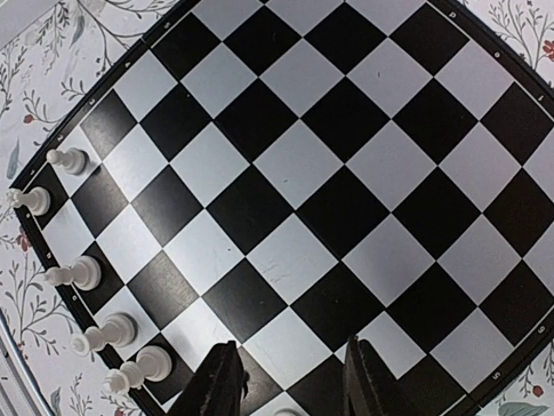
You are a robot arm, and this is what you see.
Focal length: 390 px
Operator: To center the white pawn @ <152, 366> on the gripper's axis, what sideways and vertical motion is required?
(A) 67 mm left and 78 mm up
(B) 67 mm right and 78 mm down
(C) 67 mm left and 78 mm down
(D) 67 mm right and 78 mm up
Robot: (C) 67 mm left and 78 mm down
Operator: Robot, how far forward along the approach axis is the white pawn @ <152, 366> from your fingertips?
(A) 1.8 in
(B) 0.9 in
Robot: (A) 1.8 in
